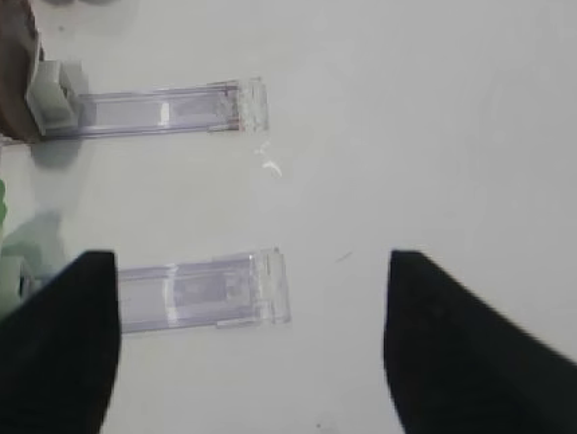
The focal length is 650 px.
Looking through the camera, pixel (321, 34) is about 44.7 cm away.
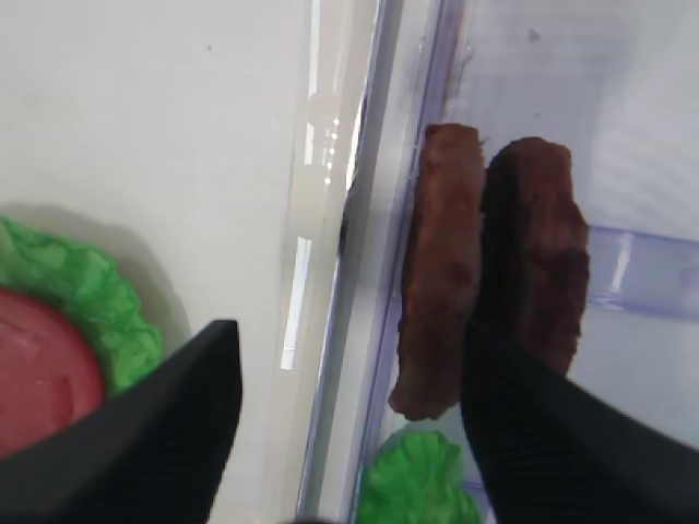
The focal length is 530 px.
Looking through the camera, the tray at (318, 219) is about 21.9 cm away.
